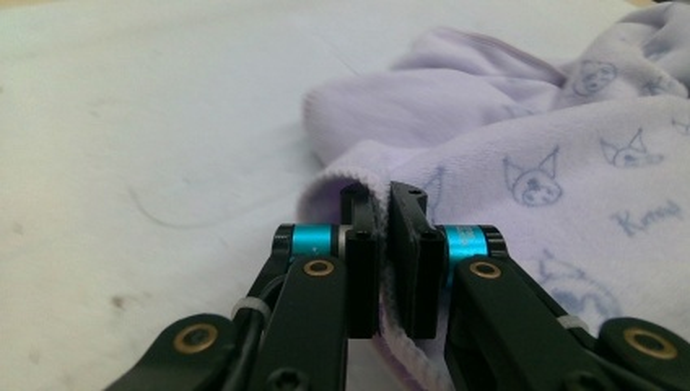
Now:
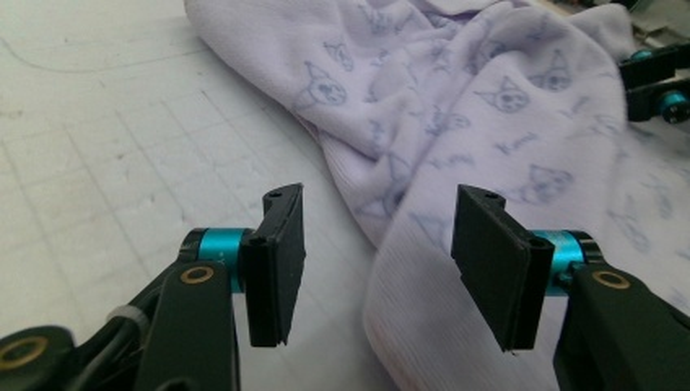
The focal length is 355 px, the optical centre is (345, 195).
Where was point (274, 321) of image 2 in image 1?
on the gripper
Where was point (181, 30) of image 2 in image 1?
[297, 148]
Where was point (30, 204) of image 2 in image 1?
out of view
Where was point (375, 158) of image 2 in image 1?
hidden
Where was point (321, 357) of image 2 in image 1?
out of view
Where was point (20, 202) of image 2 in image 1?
out of view
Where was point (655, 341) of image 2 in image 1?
on the gripper
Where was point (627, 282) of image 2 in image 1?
on the gripper
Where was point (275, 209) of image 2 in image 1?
on the gripper
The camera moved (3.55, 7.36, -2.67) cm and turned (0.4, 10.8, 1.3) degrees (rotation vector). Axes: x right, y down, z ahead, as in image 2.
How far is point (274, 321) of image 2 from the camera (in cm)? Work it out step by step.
Match in image 1: it moves with the camera, so can't triangulate
Estimated depth ≈ 7.3 cm
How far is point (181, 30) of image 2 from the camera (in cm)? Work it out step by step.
Match in image 1: (297, 148)
Lens distortion: small
Without the rotation = (297, 148) rotated by (-0.4, -10.8, -1.3) degrees = (225, 150)
Disparity in y = 150 − 30 = 120 px
Pixels from centre = 150 − 195 = -45 px
Depth = (focal length × move down − pixels from centre × move ahead) ÷ disparity = (355 × 7.36 − (-45) × (-2.67)) ÷ 120 = (2612.8 − 120.15) ÷ 120 = 2492.65 ÷ 120 = 20.8 cm
